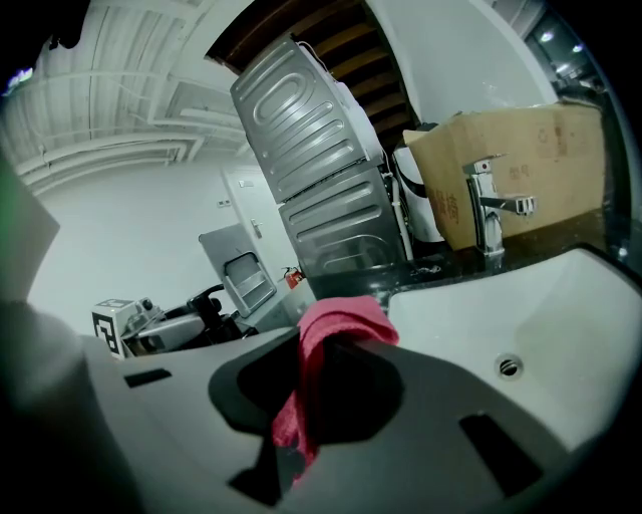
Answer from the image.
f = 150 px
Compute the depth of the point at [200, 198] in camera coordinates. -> 66.0 inches
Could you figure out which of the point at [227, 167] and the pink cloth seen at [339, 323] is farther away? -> The point at [227, 167]
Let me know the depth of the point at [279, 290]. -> 83.8 inches
